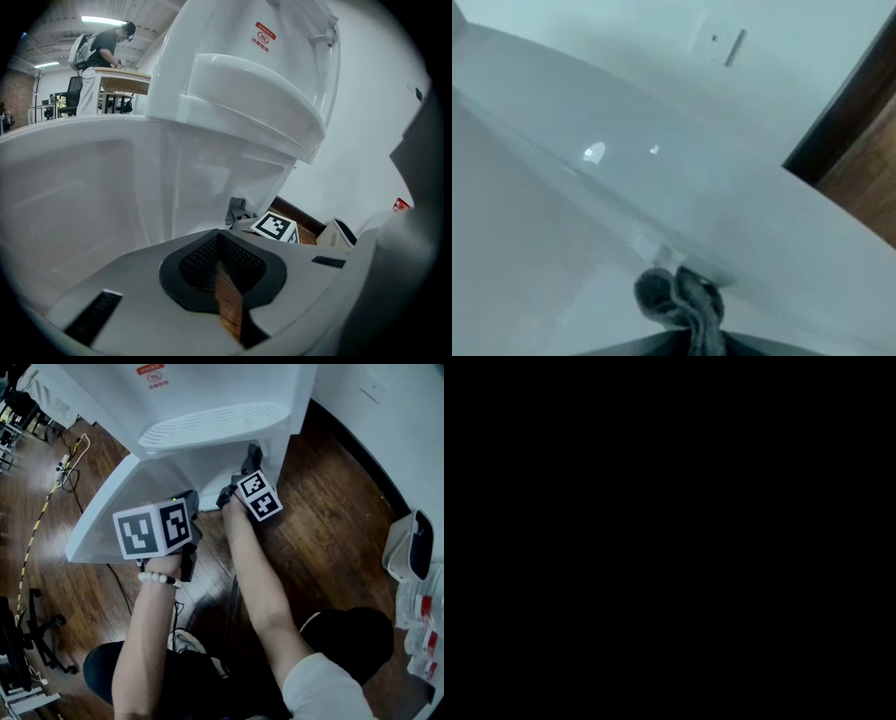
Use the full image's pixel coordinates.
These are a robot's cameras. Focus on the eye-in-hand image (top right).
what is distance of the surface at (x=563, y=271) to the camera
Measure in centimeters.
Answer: 20.1 cm.
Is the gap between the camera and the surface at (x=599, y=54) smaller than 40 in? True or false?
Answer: True.
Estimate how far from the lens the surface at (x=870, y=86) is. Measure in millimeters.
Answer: 344 mm.
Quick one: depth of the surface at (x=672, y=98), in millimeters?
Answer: 577 mm.
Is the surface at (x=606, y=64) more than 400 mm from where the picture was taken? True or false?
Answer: True.
